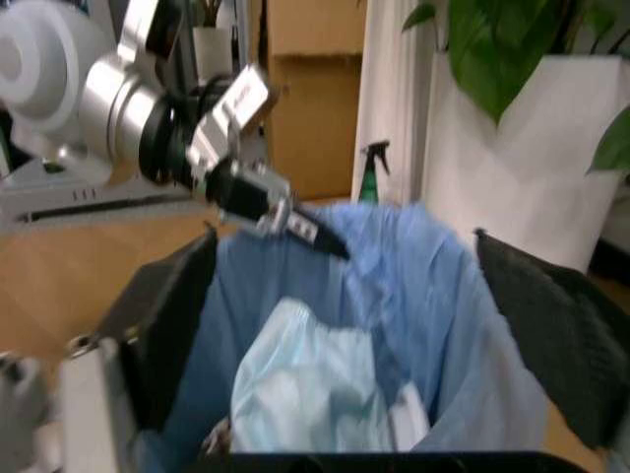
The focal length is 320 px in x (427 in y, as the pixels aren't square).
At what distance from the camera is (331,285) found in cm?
30.4

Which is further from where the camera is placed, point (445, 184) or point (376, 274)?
point (445, 184)

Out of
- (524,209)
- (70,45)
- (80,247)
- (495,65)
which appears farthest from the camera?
(80,247)

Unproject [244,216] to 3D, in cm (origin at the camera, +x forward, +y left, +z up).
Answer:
(28.0, 6.1, 1.5)

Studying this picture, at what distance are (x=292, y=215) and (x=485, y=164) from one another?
1.508 ft

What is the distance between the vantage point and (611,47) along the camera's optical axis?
49.1cm

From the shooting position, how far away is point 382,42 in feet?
3.09

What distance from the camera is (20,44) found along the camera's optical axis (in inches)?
9.97

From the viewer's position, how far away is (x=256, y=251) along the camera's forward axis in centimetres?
29.5

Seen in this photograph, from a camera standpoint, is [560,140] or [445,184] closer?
[560,140]

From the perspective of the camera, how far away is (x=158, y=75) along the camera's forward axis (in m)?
0.30

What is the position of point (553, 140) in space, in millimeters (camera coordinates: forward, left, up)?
(526, -402, 124)

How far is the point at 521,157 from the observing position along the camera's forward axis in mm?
551

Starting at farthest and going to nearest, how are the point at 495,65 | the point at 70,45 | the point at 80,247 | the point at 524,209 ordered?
the point at 80,247 → the point at 524,209 → the point at 495,65 → the point at 70,45

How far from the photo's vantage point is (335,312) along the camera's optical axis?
1.002ft

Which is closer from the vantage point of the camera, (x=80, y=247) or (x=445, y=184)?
(x=445, y=184)

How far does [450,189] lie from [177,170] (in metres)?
0.55

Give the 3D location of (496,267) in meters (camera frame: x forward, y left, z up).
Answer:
(0.106, -0.062, -0.007)

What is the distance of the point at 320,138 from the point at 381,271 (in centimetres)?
95.3

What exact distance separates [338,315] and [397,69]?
0.79m

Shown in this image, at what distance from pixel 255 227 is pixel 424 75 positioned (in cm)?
79.9

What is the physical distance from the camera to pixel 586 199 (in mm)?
568

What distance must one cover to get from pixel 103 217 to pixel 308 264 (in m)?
1.13
